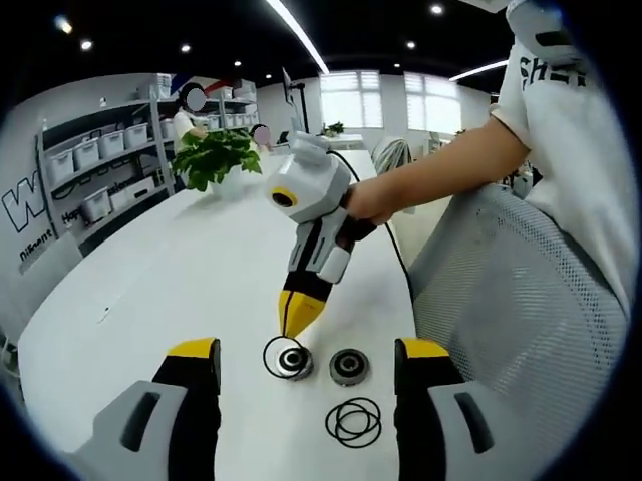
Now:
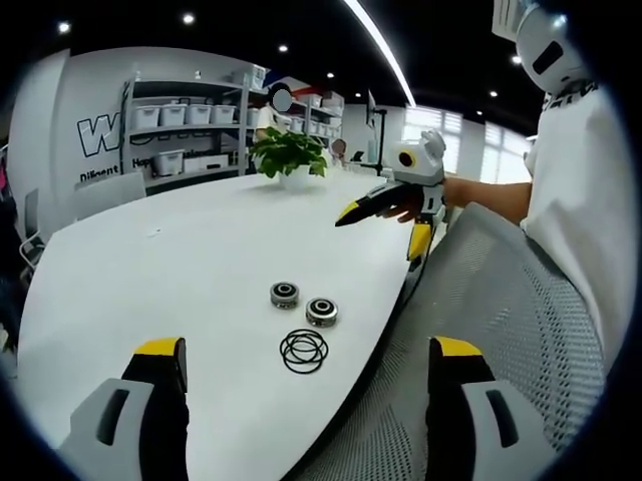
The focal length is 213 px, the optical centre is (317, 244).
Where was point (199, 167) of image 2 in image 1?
[127, 200]
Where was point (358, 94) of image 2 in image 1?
[269, 75]
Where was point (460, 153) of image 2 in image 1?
[383, 107]
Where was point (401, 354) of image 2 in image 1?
hidden
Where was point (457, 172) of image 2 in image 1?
[384, 126]
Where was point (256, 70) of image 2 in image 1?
[161, 79]
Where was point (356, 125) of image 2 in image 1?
[274, 106]
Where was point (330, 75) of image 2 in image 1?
[237, 64]
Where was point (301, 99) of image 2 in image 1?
[212, 96]
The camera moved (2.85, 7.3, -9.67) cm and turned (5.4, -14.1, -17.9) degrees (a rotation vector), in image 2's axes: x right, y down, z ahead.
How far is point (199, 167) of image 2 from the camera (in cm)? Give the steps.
Same point in image 1: (127, 200)
Lens distortion: too large to triangulate
Estimated depth ~ 217.1 cm
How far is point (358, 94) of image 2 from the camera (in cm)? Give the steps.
Same point in image 1: (269, 75)
Lens distortion: too large to triangulate
Estimated depth ~ 460.8 cm
